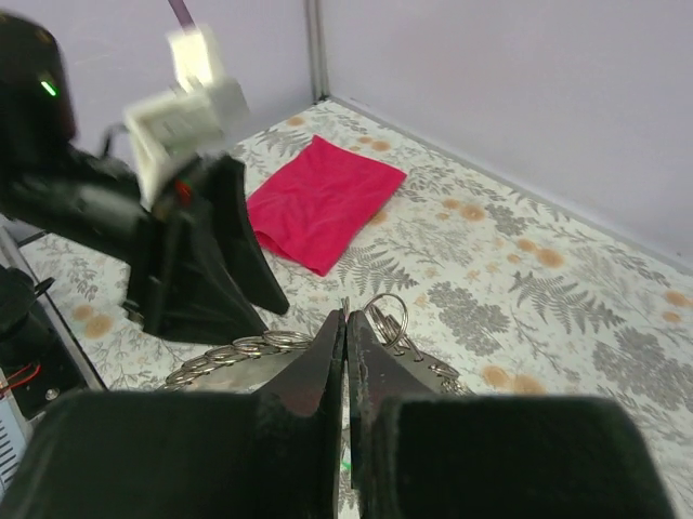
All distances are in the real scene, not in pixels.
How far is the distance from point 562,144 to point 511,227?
6.31 inches

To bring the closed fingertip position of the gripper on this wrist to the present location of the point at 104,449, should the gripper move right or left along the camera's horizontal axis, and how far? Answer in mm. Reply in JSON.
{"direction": "left", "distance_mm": 18}

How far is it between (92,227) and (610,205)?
73.7 centimetres

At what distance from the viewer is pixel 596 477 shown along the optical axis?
0.03m

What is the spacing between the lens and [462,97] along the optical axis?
0.79m

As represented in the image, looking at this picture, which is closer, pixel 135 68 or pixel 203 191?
pixel 203 191

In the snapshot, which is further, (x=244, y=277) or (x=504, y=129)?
(x=504, y=129)

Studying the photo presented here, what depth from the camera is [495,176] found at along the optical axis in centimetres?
80.1

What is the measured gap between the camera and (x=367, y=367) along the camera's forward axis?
0.09 meters

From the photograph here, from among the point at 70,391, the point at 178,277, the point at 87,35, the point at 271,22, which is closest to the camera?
the point at 178,277

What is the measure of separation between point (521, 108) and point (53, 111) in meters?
0.69

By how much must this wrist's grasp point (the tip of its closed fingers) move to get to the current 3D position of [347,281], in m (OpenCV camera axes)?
(-0.004, 0.007, 0.484)

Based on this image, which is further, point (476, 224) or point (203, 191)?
point (476, 224)

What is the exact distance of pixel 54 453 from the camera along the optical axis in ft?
0.10

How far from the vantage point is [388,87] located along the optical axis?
904 millimetres

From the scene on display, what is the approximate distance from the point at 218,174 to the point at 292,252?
1.226 ft

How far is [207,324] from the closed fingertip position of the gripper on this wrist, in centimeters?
16.0

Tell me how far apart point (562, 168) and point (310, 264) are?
1.513ft

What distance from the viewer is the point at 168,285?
251 millimetres

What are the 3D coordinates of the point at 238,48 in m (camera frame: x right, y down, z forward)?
(-0.229, -0.445, 0.864)

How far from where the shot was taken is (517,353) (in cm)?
54.7

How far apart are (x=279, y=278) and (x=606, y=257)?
508 millimetres

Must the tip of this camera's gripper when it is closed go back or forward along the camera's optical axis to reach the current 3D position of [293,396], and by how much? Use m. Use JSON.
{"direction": "back", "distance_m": 0.075}

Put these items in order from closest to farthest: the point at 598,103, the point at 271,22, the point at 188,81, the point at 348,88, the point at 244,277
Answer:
the point at 188,81, the point at 244,277, the point at 598,103, the point at 271,22, the point at 348,88

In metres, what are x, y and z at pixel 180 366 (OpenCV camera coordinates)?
(-0.219, 0.131, 0.544)

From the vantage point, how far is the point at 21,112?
19.8 cm

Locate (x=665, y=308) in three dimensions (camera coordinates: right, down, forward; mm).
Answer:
(443, 62, 589)
